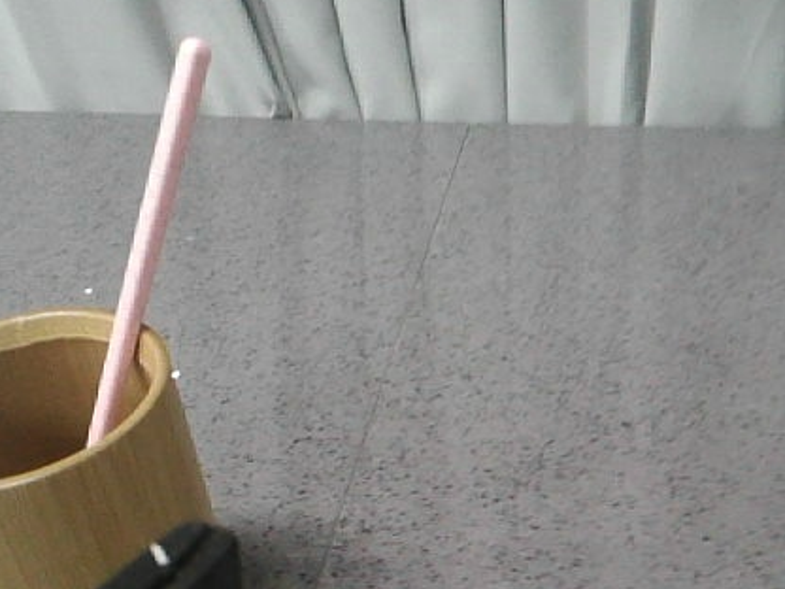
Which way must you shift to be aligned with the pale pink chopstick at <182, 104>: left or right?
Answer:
Confirmed: left.
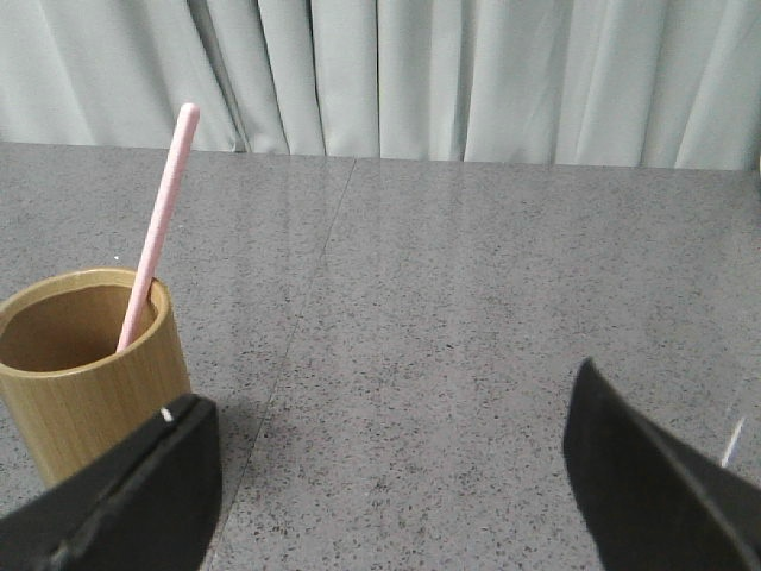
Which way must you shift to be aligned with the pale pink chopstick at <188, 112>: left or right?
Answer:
Confirmed: left.
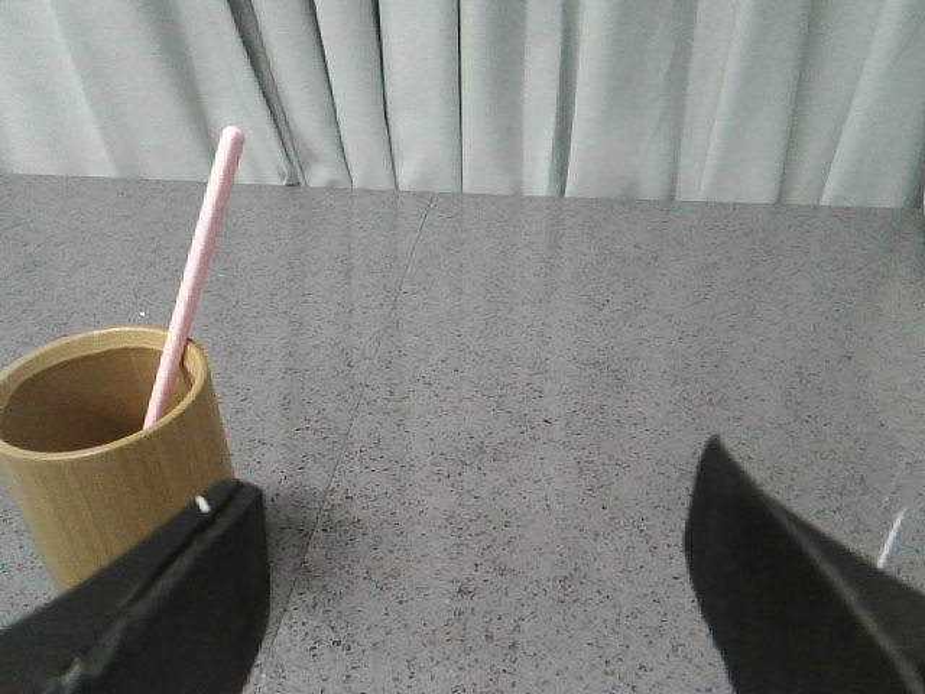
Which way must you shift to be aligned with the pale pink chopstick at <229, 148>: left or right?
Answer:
Confirmed: left.
